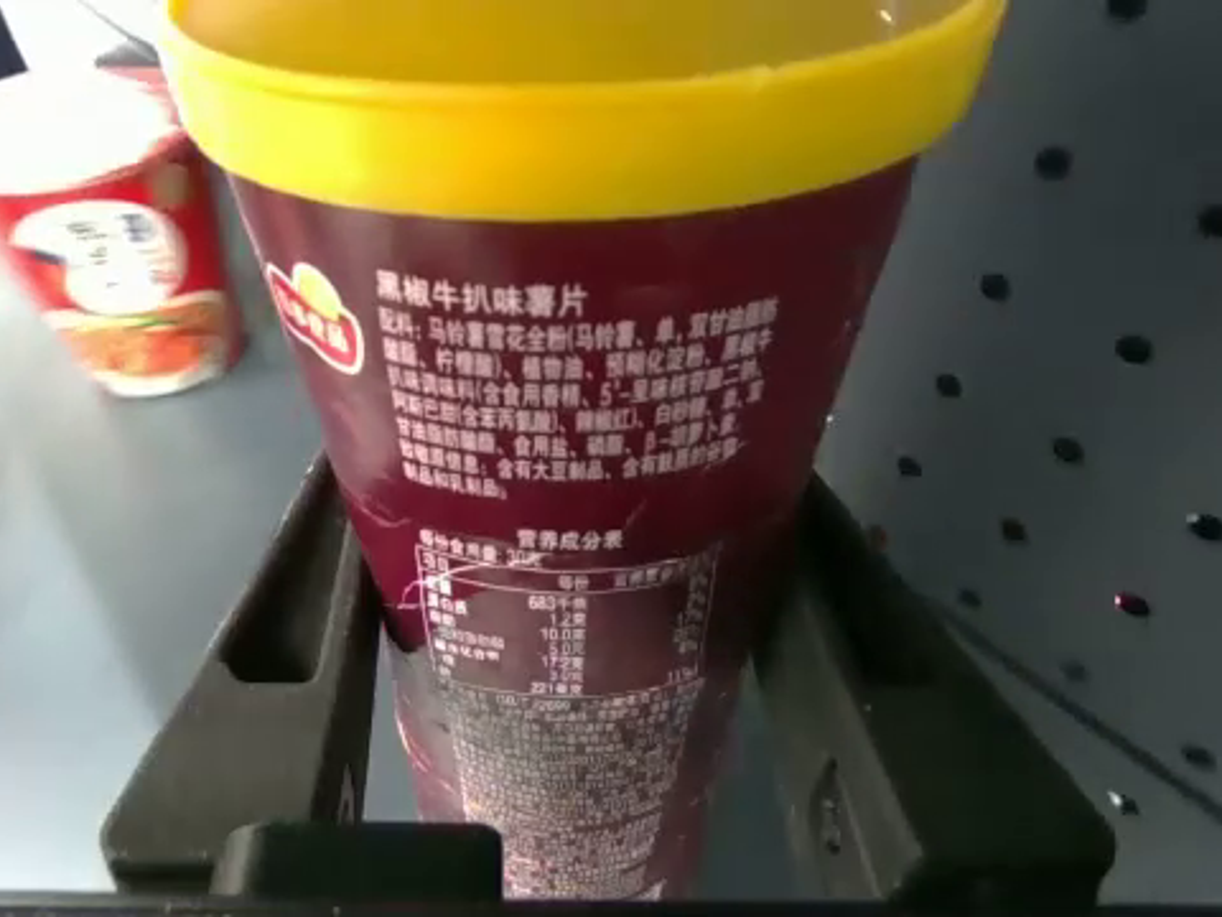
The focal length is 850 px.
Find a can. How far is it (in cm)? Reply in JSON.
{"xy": [87, 177], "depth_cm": 28.9}
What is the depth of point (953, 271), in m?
0.186
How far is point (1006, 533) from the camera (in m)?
0.210
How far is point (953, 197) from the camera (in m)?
0.177
